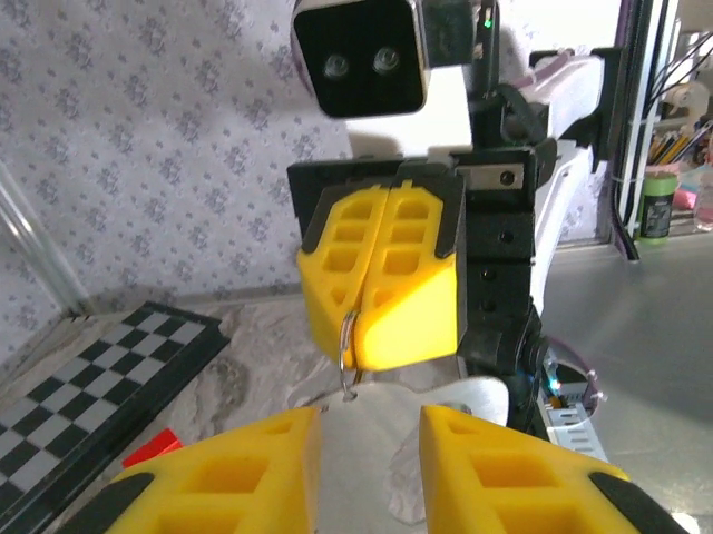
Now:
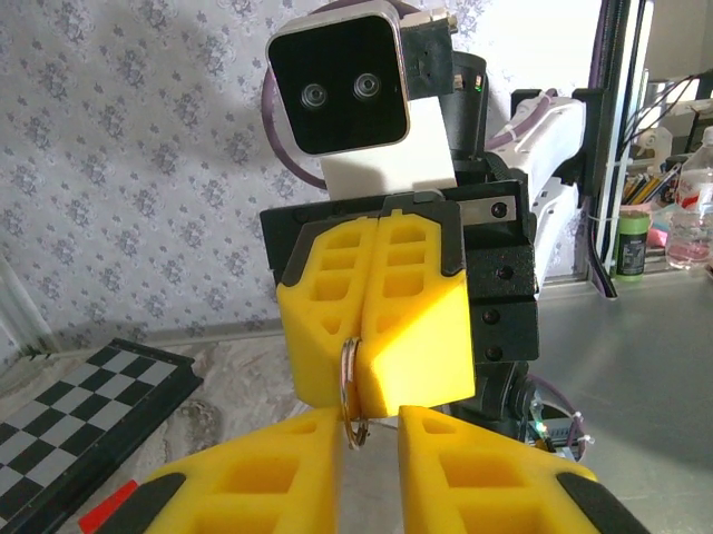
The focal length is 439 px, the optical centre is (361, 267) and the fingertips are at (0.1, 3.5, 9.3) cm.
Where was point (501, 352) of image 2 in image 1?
[495, 305]
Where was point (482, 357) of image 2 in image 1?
[479, 310]
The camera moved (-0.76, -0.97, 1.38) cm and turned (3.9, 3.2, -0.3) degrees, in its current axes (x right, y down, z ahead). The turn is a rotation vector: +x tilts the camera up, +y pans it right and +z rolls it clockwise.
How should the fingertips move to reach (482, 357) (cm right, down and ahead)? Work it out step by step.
Match in image 1: (479, 310)
Lens distortion: small
Corrected for the turn = (479, 310) rotated by (-3.9, -3.2, 0.3) degrees = (454, 340)
Shift in x = 454 − 482 = -28 px
Pixels from centre = 454 − 361 = 93 px
Depth = (focal length × move right − pixels from centre × move ahead) ÷ shift = (439 × (-0.76) − 93 × 1.38) ÷ (-28) = (-333.64 − 128.34) ÷ (-28) = -461.98 ÷ (-28) = 16.5 cm
Right of the camera = (x − centre x) × depth ÷ focal length = (482 − 361) × 16.5 ÷ 439 = 4.5 cm
Down from the camera = (y − centre y) × depth ÷ focal length = (357 − 267) × 16.5 ÷ 439 = 3.4 cm
Offset = (right, down, depth) − fingertips = (4.5, 3.4, 16.5) − (0.1, 3.5, 9.3) = (4.4, -0.1, 7.2) cm
Would closing now pinch that exact spot? no
